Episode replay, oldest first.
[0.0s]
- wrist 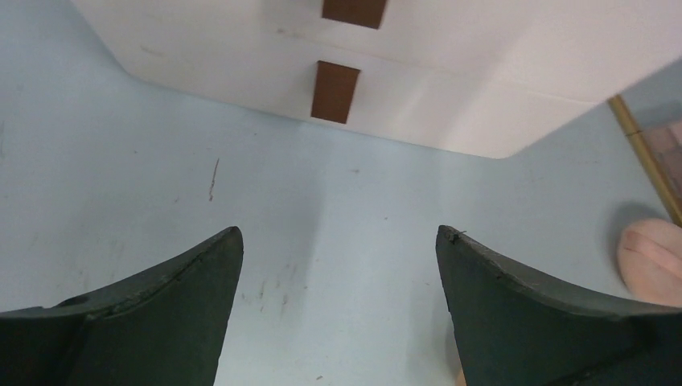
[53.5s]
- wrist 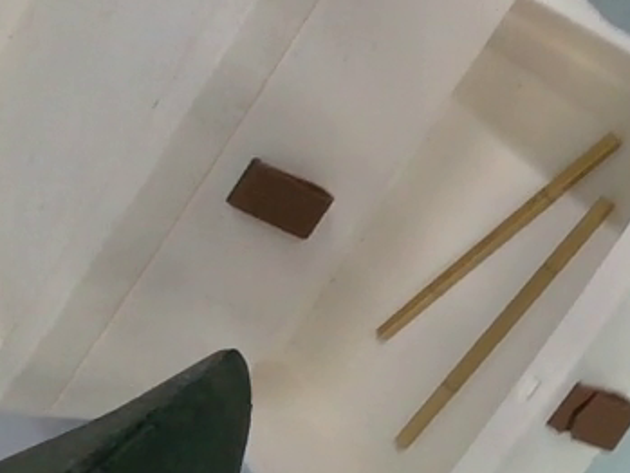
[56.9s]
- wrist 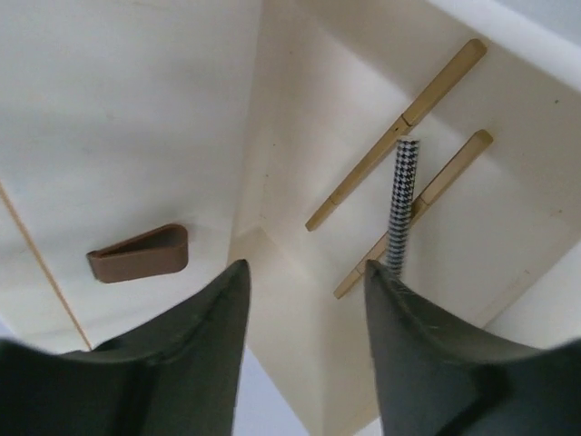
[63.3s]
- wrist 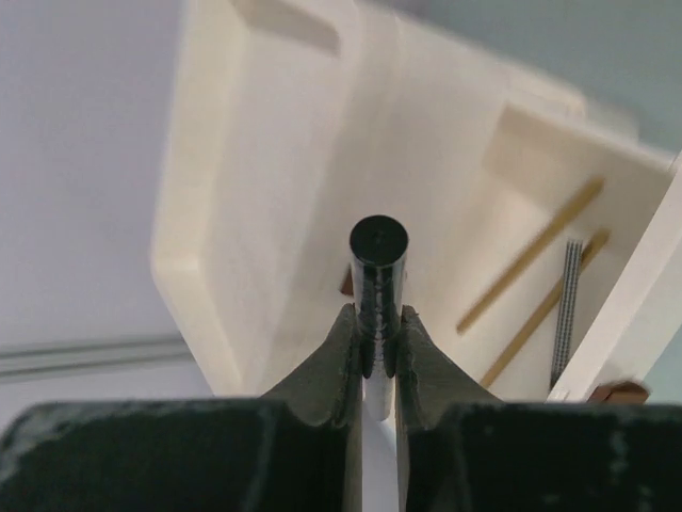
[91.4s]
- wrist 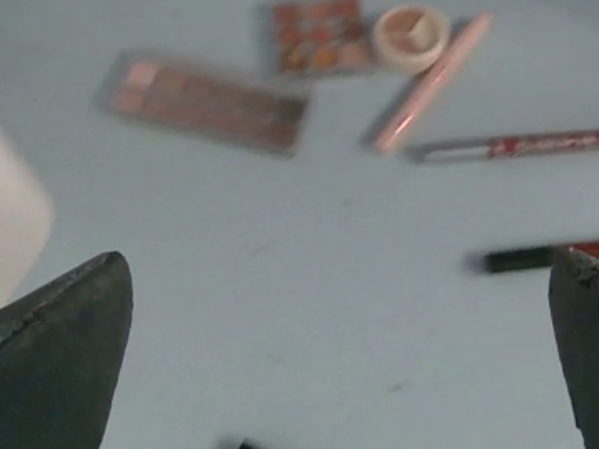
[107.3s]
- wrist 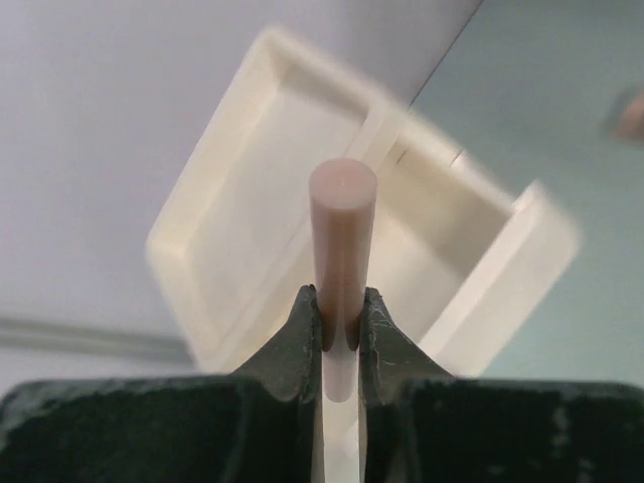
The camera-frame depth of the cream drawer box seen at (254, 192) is 412 millimetres.
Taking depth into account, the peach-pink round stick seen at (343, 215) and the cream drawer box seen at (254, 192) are 339 millimetres apart.
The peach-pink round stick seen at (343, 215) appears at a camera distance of 82 millimetres.
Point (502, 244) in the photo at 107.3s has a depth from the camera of 231 millimetres.
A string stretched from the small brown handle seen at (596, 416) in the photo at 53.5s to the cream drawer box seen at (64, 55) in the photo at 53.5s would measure 272 millimetres.
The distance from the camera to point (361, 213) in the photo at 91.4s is 440 millimetres.
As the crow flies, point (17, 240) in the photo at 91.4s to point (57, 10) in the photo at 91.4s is 314 millimetres.
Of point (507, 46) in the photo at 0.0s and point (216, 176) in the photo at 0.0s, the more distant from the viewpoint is point (216, 176) in the photo at 0.0s.
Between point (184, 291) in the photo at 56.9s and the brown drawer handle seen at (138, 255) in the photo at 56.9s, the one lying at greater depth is point (184, 291) in the photo at 56.9s.
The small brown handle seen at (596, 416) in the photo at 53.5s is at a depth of 265 millimetres.
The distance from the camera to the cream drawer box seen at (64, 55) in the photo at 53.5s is 369 millimetres.
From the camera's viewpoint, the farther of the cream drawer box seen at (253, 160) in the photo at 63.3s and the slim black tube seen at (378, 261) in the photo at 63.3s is the cream drawer box.
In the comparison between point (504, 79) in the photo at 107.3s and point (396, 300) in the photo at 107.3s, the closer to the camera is point (396, 300) in the photo at 107.3s.
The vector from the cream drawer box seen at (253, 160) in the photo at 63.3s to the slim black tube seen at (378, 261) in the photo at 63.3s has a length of 255 millimetres.
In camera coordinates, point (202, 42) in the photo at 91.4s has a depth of 501 millimetres.
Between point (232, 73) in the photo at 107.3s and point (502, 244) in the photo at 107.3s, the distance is 403 millimetres.
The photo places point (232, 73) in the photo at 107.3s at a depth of 517 millimetres.
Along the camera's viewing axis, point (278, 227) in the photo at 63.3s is 286 millimetres out.
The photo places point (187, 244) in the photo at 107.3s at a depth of 484 millimetres.
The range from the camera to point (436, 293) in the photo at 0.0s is 202 millimetres.
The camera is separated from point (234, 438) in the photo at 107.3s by 32 millimetres.
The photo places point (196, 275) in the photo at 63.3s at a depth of 420 millimetres.
